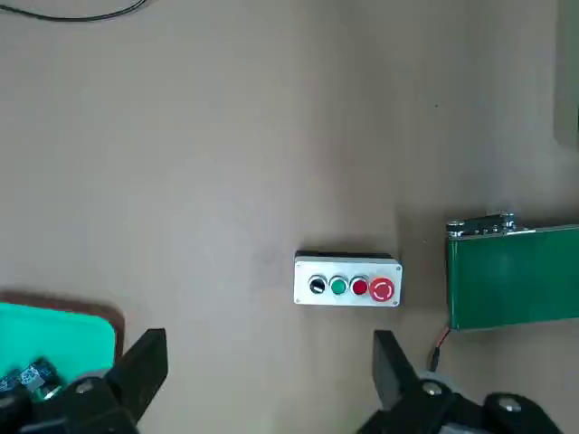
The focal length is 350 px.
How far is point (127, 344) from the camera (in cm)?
64.1
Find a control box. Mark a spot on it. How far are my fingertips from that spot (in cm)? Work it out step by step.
Where the fingertips would meet: pixel (272, 335), depth ≈ 15.6 cm
Control box: pixel (348, 281), depth ≈ 55.3 cm
Ahead = object depth - fingertip depth = 55.3 - 15.6 = 39.7 cm
Right of the fingertips ≈ 9.9 cm
Down from the fingertips ≈ 4.3 cm
Total distance = √(ahead² + right² + down²) = √(39.7² + 9.9² + 4.3²) = 41.1 cm
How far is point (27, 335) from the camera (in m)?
0.62
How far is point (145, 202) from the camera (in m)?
0.60
